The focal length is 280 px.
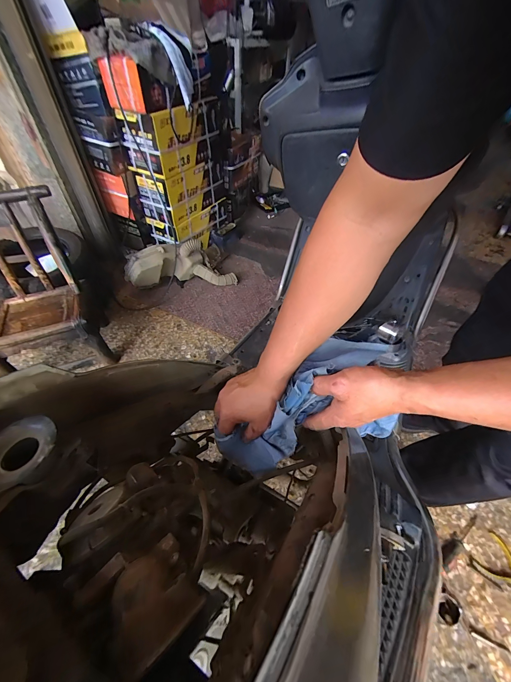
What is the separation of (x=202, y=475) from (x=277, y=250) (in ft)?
3.86

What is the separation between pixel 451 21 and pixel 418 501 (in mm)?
537

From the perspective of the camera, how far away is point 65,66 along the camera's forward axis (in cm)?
88.3

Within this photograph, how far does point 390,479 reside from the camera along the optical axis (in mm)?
467

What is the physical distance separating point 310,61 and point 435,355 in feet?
3.26

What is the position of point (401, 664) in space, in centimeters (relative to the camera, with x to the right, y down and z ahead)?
(15.3, 33.8, 28.8)

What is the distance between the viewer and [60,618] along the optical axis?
7.67 inches

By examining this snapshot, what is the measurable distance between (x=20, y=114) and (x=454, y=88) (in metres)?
1.34

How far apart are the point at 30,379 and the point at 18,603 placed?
0.21m

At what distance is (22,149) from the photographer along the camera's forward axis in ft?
3.42

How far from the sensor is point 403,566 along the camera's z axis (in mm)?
354

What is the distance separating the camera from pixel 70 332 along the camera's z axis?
34.10 inches

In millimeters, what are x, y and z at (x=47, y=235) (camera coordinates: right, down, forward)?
(-633, -323, 839)

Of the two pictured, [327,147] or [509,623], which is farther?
[509,623]

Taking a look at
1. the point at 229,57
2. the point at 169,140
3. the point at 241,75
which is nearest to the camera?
the point at 169,140

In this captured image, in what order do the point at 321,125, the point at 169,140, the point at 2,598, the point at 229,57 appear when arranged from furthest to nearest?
the point at 229,57 > the point at 169,140 > the point at 321,125 > the point at 2,598

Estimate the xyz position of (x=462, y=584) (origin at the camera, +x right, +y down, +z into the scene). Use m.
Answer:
(0.491, 0.576, 0.651)

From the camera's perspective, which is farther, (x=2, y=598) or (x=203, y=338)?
(x=203, y=338)

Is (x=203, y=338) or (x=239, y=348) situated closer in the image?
(x=239, y=348)

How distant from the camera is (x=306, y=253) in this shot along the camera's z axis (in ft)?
1.00

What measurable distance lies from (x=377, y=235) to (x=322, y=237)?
54 mm

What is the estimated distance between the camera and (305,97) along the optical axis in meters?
0.51

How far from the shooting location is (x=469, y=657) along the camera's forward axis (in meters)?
0.57
